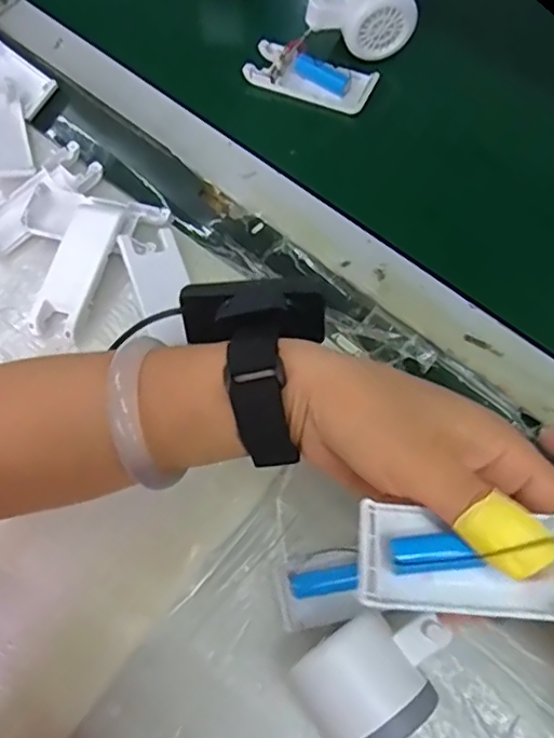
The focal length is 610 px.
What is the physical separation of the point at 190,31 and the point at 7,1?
0.17m

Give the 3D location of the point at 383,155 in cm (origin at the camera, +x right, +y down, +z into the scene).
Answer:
(8.4, -16.7, 49.2)

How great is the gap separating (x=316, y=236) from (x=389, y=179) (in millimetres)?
86

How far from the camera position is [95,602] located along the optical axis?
348 mm

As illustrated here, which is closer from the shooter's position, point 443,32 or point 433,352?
point 433,352

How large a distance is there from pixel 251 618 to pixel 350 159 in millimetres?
351

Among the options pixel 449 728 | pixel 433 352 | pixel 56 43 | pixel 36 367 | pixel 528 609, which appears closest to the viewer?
pixel 528 609

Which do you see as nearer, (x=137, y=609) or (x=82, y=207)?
(x=137, y=609)

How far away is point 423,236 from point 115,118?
10.42 inches

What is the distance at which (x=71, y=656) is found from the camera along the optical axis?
13.22 inches

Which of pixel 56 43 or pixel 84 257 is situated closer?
pixel 84 257

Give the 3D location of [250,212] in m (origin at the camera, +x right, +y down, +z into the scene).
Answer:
(-0.021, -0.118, 0.466)

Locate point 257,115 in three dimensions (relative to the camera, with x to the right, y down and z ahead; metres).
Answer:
(-0.016, -0.207, 0.511)

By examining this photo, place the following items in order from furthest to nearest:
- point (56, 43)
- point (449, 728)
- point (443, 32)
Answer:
point (56, 43), point (443, 32), point (449, 728)

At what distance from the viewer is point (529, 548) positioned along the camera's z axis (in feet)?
0.67

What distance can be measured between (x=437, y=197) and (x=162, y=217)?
0.709 feet

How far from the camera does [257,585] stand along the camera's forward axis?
355 mm

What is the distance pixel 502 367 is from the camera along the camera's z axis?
1.333 feet

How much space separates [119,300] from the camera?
41.6 cm

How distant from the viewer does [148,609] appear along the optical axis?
348 millimetres

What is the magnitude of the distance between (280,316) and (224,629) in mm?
190

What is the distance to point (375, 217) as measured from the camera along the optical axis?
19.23 inches

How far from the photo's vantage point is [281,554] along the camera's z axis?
0.36 meters
